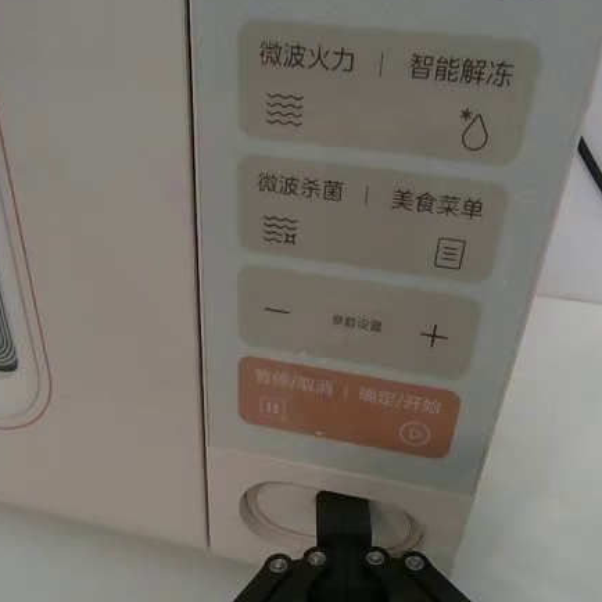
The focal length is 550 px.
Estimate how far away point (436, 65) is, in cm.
10.2
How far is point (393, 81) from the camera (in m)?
0.105
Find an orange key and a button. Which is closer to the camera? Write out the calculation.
Orange key: pixel (346, 408), depth ≈ 14.5 cm
Button: pixel (289, 509), depth ≈ 17.1 cm
Comparison: 14.5 < 17.1
Closer to the camera: orange key
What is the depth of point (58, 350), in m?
0.159
